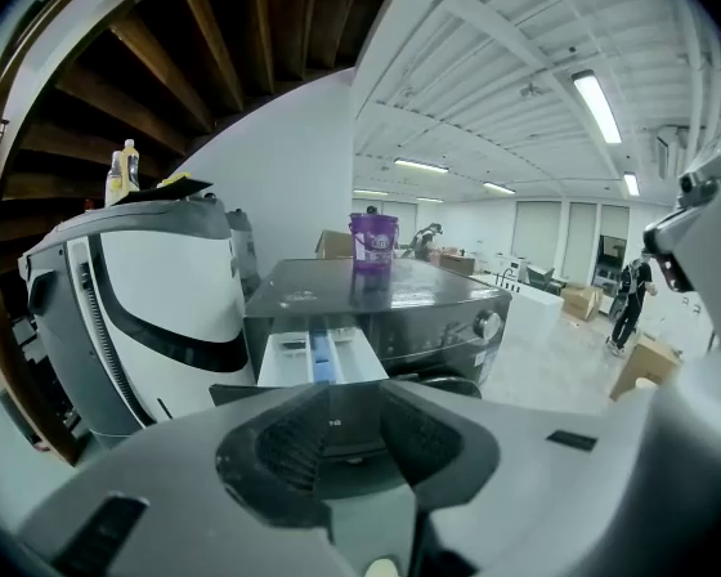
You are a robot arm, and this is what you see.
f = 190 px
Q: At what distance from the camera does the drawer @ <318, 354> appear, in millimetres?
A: It's about 295 mm away.
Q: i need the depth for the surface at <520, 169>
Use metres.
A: I'd say 3.041 m.
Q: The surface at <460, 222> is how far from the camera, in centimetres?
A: About 556.3 cm from the camera.
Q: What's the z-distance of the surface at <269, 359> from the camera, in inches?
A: Looks like 10.6 in.
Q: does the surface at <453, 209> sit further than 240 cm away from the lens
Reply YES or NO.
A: YES
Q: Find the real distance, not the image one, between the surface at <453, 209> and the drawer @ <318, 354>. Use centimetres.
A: Somewhere around 667.2 cm.
